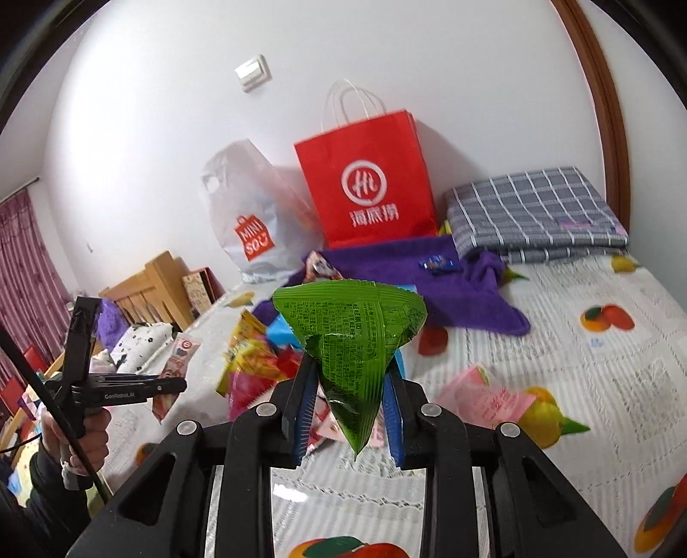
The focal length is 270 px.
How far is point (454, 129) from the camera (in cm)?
44.2
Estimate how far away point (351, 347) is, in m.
0.099
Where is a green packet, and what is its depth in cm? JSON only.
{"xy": [351, 324], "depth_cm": 10.0}
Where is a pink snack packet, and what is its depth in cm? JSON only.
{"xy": [480, 401], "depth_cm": 16.9}
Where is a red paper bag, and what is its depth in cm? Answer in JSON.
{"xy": [366, 171], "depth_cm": 44.2}
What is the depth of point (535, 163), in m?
0.414
